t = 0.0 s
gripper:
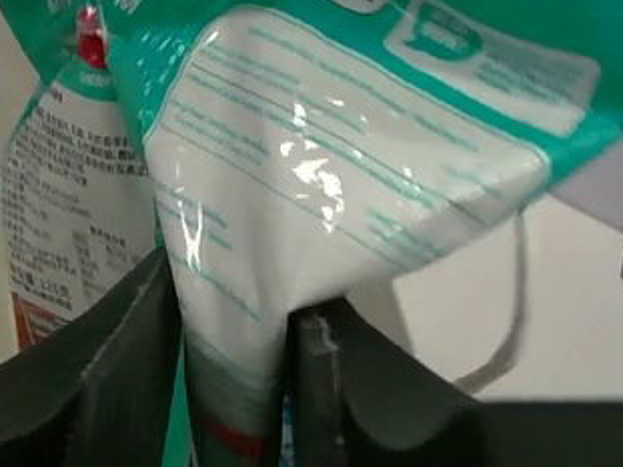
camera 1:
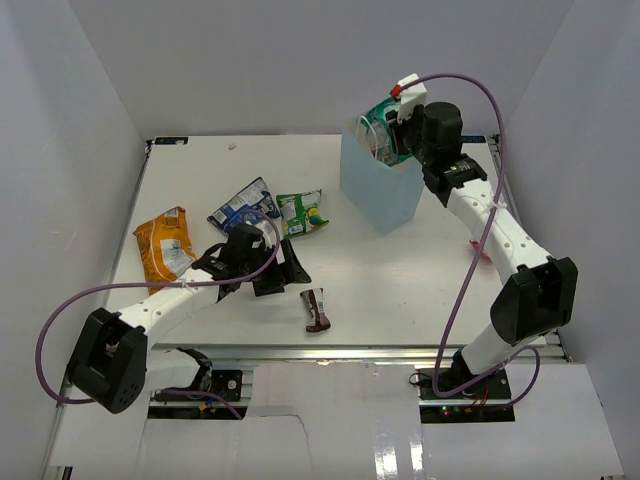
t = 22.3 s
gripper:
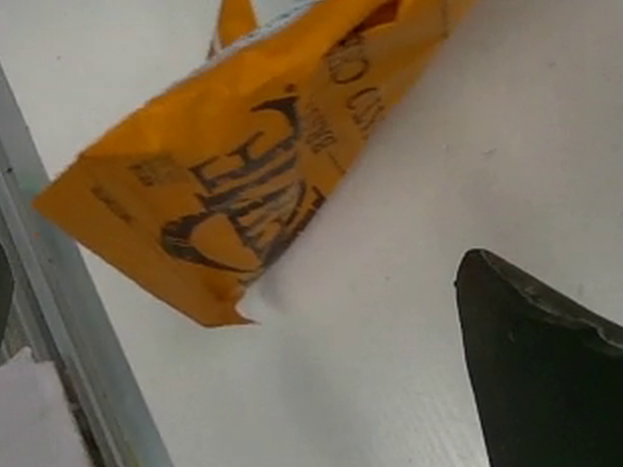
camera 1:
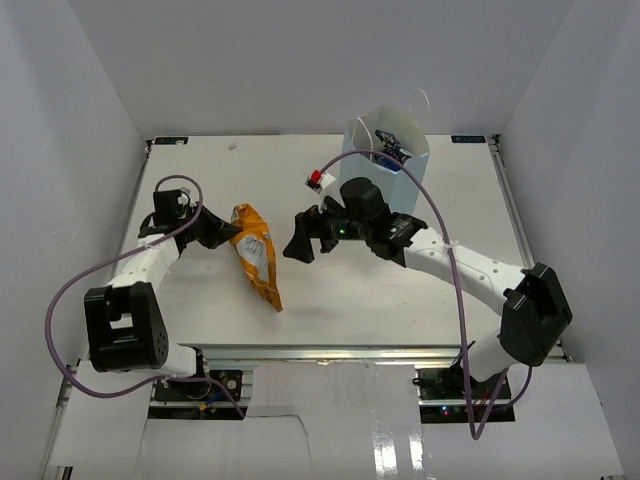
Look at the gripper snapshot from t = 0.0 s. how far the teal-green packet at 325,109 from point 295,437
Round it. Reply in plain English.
Approximately 5 cm.

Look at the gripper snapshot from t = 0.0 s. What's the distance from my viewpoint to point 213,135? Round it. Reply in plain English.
12 cm or so.

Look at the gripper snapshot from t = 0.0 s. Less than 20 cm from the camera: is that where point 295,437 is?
Yes

